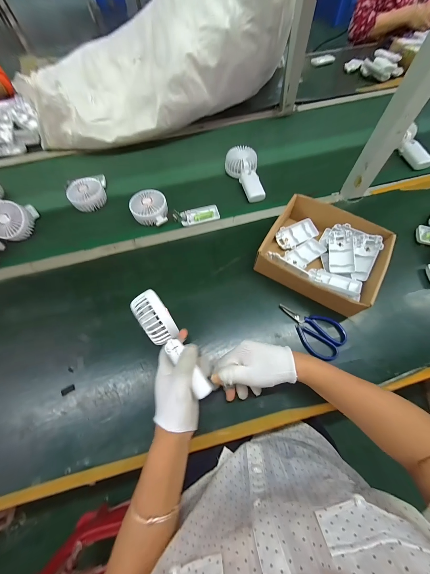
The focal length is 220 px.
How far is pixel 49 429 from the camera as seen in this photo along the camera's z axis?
0.35 metres

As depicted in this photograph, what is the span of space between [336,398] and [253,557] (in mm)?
200

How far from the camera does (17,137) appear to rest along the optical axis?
71.1 centimetres

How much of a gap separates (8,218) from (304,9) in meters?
0.88

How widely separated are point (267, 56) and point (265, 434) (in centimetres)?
97.5

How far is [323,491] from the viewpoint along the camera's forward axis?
0.28 meters

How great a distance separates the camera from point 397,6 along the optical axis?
889 millimetres

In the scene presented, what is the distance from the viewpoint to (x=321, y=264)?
1.504 feet

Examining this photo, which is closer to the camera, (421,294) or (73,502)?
(421,294)

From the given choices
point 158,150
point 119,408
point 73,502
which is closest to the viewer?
point 119,408

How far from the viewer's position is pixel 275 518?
0.786 feet

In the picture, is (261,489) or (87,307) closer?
(261,489)

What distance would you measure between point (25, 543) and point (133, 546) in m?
1.04

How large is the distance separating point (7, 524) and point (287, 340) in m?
1.24

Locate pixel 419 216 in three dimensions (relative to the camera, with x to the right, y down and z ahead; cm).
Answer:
(47.5, -16.4, 50.3)

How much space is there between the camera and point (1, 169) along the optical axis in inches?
26.96

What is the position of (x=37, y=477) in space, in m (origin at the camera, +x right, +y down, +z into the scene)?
(-0.270, 0.289, 0.329)

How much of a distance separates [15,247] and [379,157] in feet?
2.81

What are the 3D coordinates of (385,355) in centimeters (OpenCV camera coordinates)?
(29.9, 12.1, 38.1)

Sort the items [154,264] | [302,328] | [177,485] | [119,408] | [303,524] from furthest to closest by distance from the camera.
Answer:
[154,264], [302,328], [119,408], [177,485], [303,524]

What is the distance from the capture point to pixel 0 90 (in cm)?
89.9

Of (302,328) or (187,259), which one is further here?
(187,259)

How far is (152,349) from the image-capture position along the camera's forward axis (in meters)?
0.40
